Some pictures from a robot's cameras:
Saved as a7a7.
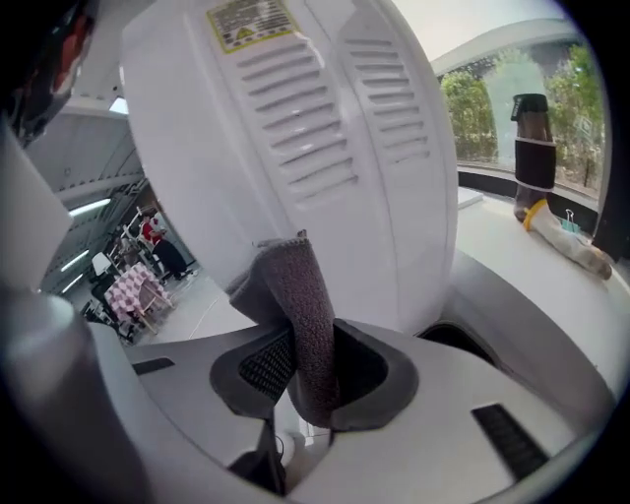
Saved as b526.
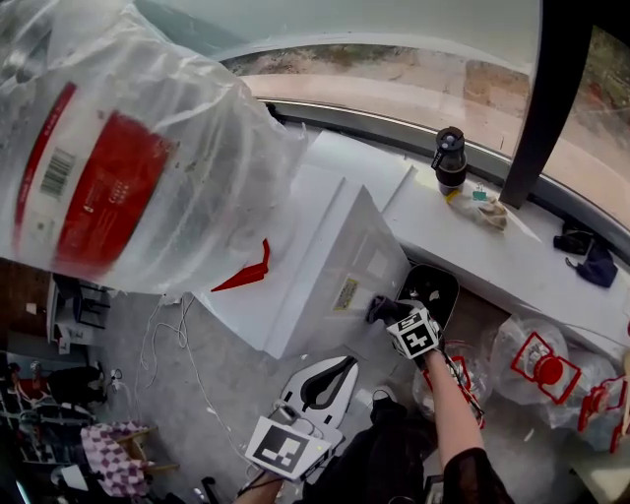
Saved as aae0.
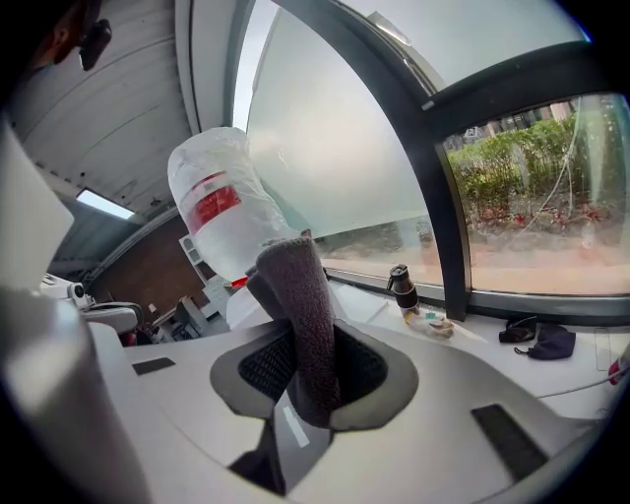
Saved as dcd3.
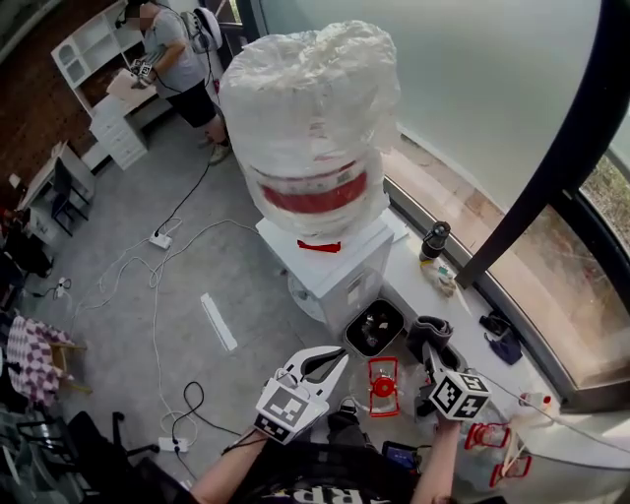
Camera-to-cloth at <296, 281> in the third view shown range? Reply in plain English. Along the camera's viewing axis, the cloth at <296, 281> in the third view shown is 8.5 centimetres out.
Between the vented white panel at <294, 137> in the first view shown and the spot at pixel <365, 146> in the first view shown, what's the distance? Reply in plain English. distance from the vented white panel at <294, 137> in the first view shown to the spot at pixel <365, 146> in the first view shown is roughly 5.7 centimetres
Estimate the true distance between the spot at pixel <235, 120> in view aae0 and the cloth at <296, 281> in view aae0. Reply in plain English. The segment joining the spot at pixel <235, 120> in view aae0 and the cloth at <296, 281> in view aae0 has a length of 210.9 centimetres.
